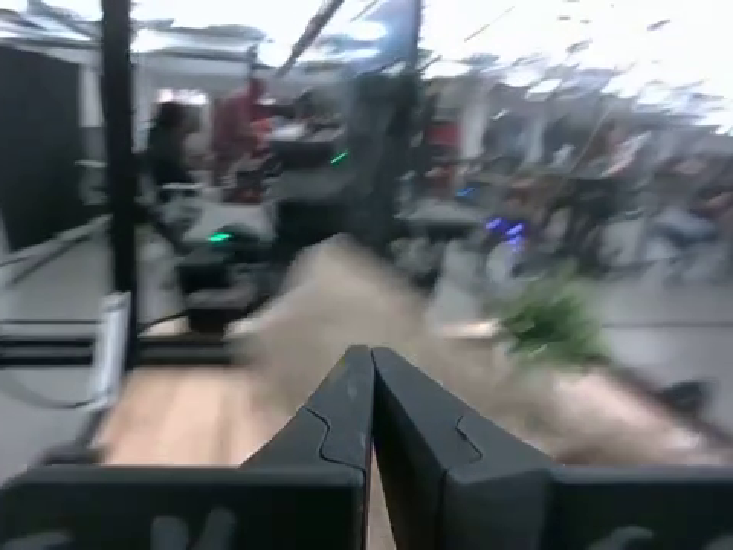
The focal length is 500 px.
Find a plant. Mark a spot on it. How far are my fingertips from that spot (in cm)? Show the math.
Where the fingertips would meet: pixel (370, 362), depth ≈ 10.9 cm
Plant: pixel (550, 323), depth ≈ 65.7 cm
Forward = object depth − fingertip depth = 65.7 − 10.9 = 54.8 cm
Right of the fingertips ≈ 29.3 cm
Down from the fingertips ≈ 4.2 cm
Straight-line distance = √(forward² + right² + down²) = √(54.8² + 29.3² + 4.2²) = 62.3 cm
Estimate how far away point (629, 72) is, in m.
4.067
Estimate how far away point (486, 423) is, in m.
0.069
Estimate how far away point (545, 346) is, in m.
0.643
